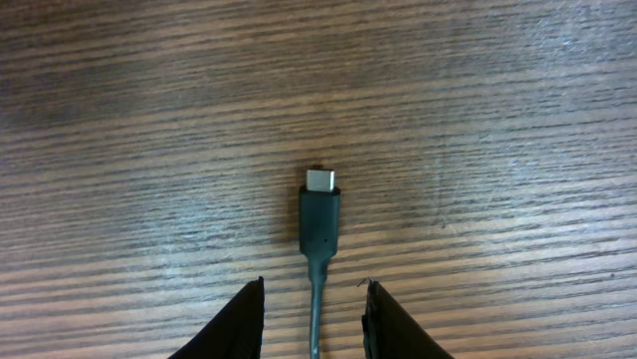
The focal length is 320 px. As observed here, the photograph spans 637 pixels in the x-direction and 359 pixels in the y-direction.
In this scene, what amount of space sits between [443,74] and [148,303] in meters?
0.125

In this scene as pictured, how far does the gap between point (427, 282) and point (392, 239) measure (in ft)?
0.079

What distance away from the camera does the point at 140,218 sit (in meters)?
0.103

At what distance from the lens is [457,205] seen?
103mm

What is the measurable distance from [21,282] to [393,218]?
13.2 cm

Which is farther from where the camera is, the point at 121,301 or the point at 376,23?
the point at 121,301

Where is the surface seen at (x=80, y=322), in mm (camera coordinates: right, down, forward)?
(-90, 55, 122)

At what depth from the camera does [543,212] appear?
104 mm

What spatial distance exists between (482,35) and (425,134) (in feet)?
0.093

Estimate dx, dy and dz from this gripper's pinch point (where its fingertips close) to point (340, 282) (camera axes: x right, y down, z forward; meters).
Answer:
(0.009, 0.002, 0.021)

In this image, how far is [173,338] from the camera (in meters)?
0.127

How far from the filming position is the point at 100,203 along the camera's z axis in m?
0.101

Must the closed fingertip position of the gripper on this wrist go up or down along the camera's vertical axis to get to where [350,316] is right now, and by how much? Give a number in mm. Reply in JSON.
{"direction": "down", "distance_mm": 18}

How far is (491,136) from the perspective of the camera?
93mm

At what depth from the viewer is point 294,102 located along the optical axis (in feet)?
0.290

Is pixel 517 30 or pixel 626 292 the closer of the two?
pixel 517 30

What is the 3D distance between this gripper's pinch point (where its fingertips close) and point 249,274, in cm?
2.9

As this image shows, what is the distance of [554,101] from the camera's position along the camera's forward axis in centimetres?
8.9

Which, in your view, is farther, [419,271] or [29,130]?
[419,271]

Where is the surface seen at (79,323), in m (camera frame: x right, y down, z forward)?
(-0.090, 0.055, 0.122)

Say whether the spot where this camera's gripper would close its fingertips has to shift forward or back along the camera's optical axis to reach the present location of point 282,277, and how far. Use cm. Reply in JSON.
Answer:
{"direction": "forward", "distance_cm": 1.9}

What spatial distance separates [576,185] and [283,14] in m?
0.102

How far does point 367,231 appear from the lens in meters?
0.106

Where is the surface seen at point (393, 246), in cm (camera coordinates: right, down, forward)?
(2.6, 2.3, 10.9)

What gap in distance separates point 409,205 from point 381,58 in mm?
46
